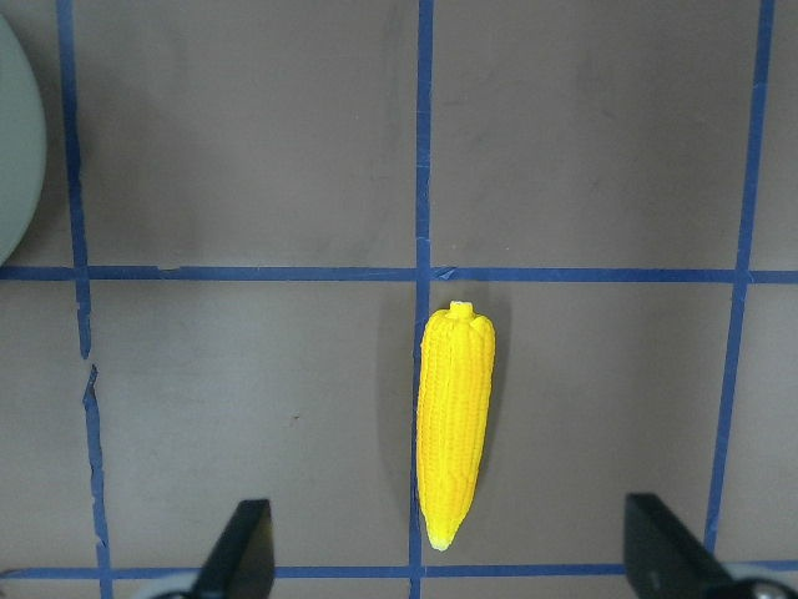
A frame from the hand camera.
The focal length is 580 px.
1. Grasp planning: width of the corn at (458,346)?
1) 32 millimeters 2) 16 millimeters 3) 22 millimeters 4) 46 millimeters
4
